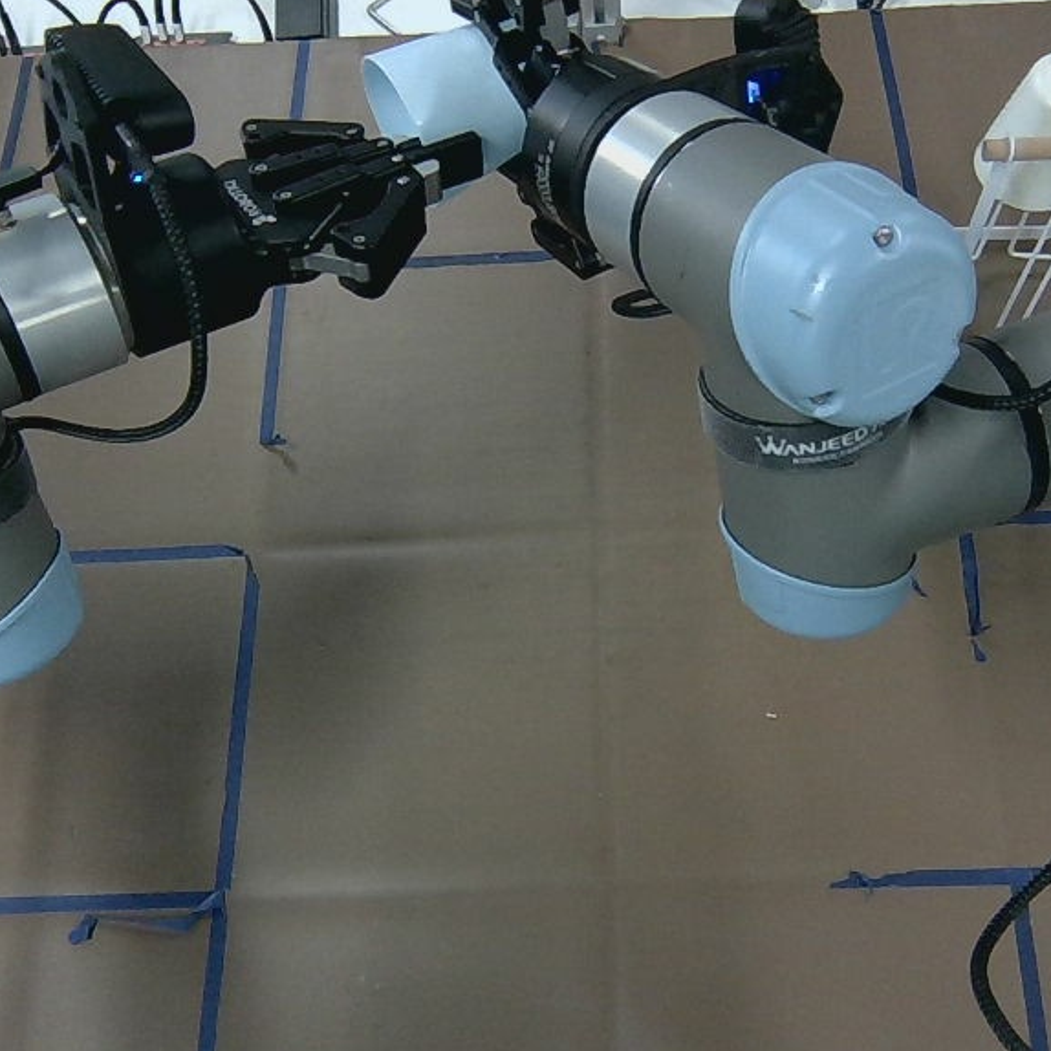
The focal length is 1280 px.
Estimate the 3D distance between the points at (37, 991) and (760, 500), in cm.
57.2
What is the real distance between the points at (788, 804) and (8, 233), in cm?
54.3
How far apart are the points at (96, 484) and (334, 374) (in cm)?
18.8
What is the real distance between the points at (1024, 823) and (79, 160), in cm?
63.8
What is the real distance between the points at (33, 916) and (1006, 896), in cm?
60.0
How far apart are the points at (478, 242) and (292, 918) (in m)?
0.519
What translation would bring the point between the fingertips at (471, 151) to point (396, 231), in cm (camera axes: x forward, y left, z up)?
-5.6, 2.8, -5.3
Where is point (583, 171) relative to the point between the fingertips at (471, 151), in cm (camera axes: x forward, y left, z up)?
-9.9, -5.3, -4.0
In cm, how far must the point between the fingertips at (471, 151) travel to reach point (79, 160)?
19.0
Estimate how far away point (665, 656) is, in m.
0.842
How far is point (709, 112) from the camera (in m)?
0.473
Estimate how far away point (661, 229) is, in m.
0.454
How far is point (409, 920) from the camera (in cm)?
78.4
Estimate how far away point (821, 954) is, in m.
0.765
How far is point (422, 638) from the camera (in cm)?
86.2
